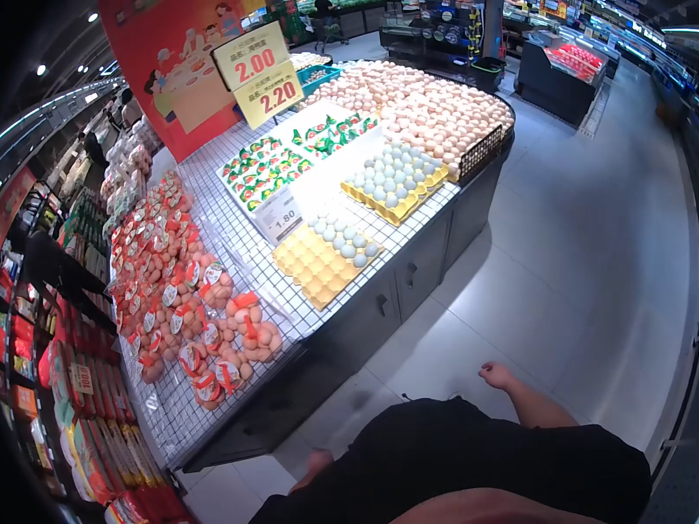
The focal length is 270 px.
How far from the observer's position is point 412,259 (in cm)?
103.1

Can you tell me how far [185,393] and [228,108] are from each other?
72.58 inches

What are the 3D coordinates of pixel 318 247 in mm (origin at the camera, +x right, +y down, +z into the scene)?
(-104, -48, 887)

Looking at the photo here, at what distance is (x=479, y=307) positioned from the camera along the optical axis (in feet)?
5.279

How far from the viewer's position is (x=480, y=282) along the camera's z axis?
167.6cm

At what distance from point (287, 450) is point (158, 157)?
2660 millimetres

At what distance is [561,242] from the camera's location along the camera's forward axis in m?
1.641

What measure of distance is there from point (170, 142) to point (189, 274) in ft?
3.939

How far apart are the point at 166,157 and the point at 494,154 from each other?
2.564 m

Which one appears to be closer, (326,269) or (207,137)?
(326,269)

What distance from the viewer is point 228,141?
158.8 cm

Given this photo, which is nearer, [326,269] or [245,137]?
[326,269]

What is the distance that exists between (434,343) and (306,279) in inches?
41.64

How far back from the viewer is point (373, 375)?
151.7 centimetres

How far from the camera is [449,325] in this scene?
5.152 ft

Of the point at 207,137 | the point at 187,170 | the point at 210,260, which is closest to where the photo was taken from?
the point at 210,260

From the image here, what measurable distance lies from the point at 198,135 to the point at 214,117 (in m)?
0.175

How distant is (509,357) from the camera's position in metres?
1.415

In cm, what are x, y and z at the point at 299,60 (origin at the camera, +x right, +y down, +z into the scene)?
(-58.3, -197.5, 208.5)

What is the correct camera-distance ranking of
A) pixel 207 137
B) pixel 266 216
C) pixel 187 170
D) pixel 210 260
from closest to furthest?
pixel 266 216, pixel 210 260, pixel 187 170, pixel 207 137

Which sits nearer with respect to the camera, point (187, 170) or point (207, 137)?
point (187, 170)

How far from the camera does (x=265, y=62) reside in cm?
87.9

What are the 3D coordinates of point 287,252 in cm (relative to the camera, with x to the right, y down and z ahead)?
(-21.4, -3.2, 91.1)
